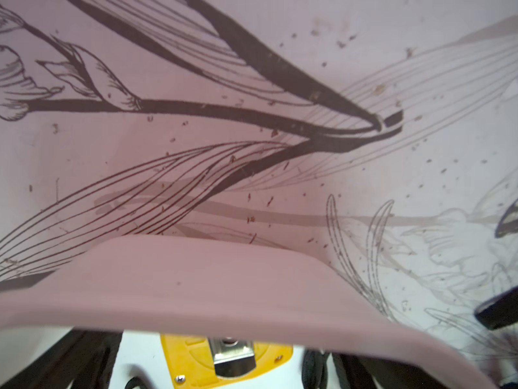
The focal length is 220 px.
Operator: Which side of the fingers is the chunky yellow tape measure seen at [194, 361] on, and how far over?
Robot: Left: 0.6 inches.
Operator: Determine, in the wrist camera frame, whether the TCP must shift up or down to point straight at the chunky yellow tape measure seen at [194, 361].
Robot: Down.
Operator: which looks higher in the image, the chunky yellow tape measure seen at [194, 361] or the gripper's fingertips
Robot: The gripper's fingertips.
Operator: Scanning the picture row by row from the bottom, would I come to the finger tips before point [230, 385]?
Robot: No.
